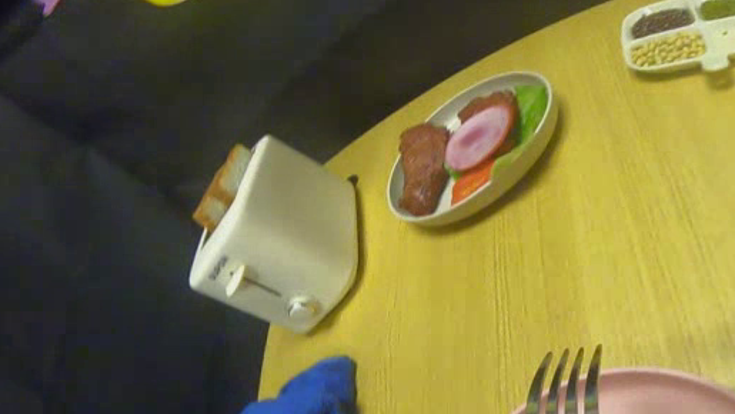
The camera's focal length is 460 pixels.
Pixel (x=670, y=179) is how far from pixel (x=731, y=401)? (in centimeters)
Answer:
18.5 centimeters
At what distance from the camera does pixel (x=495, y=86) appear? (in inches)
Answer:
18.1 inches
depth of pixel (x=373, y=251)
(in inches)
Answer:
19.3 inches
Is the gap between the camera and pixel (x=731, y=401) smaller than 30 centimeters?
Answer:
yes
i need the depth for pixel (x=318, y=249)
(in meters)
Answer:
0.449 meters
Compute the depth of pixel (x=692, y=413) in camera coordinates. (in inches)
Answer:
5.8 inches
